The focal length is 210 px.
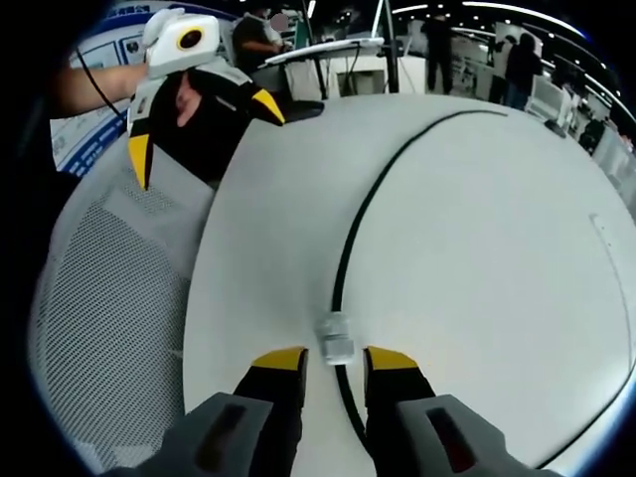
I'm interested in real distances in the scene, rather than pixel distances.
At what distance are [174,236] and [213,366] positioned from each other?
0.160 metres

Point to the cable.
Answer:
(364, 208)

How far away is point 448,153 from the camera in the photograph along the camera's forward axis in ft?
0.750

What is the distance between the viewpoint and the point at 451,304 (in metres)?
0.129

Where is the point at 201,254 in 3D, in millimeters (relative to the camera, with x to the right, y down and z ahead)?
(-133, 8, 195)

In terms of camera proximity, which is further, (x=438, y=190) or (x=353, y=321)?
(x=438, y=190)

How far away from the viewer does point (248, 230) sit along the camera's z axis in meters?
0.202

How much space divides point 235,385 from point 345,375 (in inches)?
3.23

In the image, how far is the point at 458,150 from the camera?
0.759 ft

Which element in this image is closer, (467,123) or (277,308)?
(277,308)

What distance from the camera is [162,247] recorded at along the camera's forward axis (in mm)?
187

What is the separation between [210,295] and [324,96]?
146.8 cm

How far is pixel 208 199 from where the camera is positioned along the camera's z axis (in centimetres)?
25.5

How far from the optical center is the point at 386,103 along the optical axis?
35.3cm

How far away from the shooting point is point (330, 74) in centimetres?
123.9

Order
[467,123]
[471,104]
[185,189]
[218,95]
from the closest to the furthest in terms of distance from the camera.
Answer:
[218,95] < [185,189] < [467,123] < [471,104]

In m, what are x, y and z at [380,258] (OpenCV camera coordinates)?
(0.041, 0.009, 0.161)

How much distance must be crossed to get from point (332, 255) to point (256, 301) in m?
0.071

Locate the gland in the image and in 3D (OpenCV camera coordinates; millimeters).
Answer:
(333, 338), at (4, 53, 114)
